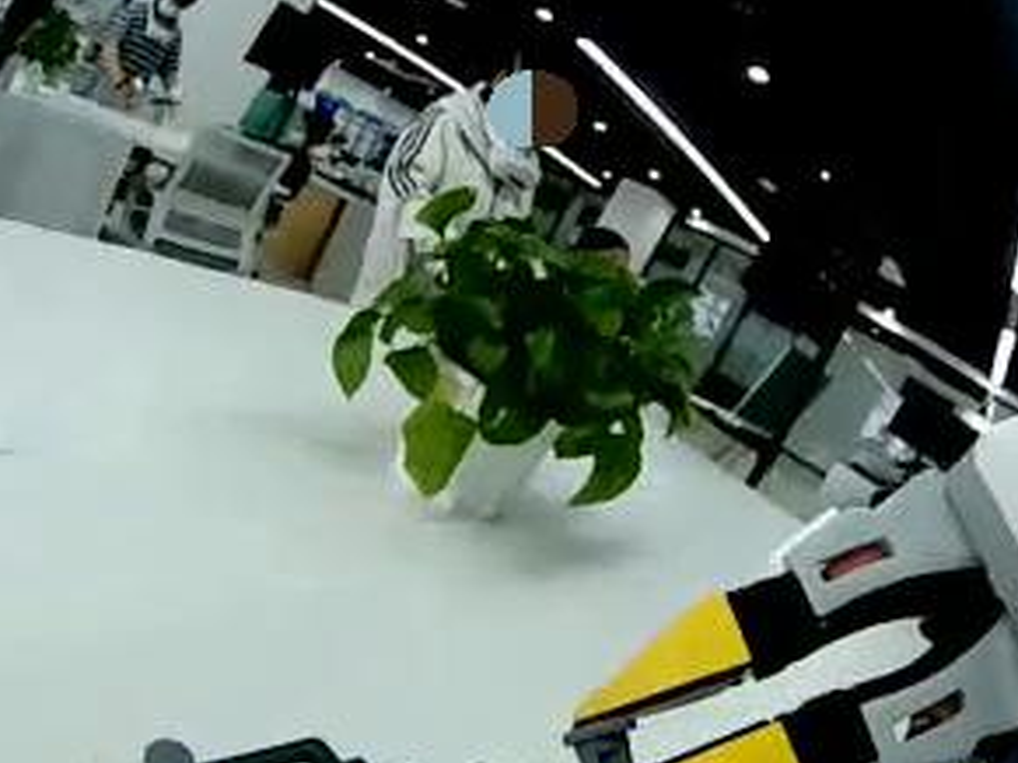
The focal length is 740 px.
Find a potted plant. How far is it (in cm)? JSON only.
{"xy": [526, 344], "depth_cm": 64.7}
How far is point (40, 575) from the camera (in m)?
0.322
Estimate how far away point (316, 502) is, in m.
0.585
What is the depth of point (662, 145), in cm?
575.5
